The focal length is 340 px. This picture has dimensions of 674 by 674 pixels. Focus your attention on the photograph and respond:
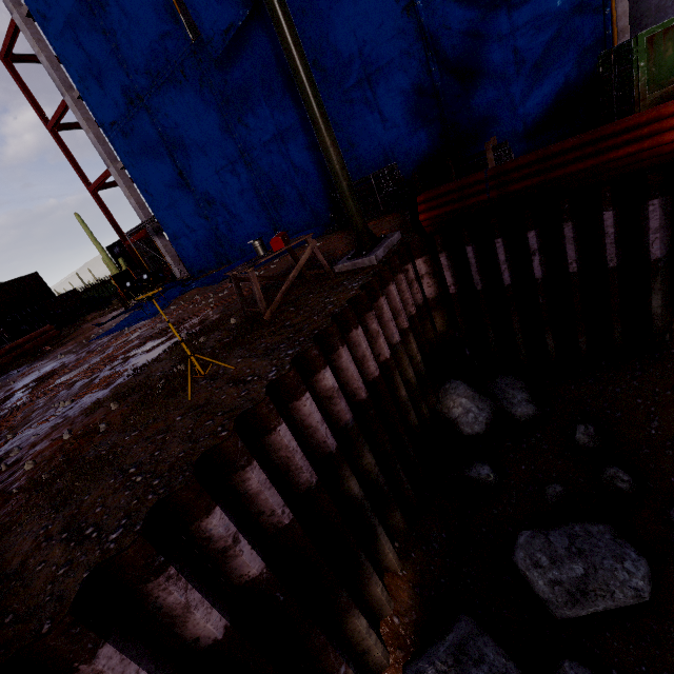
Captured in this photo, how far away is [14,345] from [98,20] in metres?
15.7

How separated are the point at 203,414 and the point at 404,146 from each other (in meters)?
11.1

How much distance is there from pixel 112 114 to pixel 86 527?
2042cm

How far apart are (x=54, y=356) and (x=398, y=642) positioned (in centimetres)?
1671

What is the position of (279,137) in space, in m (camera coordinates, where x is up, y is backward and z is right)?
(7.76, -13.11, -2.23)

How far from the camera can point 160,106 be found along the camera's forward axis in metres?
14.9

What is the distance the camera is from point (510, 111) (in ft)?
30.9

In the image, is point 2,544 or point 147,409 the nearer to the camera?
point 2,544

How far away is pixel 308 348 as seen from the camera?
420 centimetres

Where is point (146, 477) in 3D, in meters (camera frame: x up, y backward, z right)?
(-1.29, -3.08, -1.74)

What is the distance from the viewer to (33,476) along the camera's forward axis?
13.4 ft

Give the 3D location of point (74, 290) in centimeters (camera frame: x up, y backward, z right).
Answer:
(385, -2772, -2161)

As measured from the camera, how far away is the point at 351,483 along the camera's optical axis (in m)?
4.45

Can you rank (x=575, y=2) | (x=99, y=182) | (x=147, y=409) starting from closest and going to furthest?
(x=147, y=409) → (x=575, y=2) → (x=99, y=182)

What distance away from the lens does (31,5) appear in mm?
15125

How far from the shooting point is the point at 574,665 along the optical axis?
4168 mm

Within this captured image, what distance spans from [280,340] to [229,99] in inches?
511

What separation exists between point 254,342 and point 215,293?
22.7 ft

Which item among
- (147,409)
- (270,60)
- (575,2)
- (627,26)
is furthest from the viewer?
(270,60)

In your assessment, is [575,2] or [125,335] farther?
[125,335]

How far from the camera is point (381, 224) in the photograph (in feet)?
32.4

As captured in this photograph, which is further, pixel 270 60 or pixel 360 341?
pixel 270 60

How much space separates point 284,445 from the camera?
3607mm
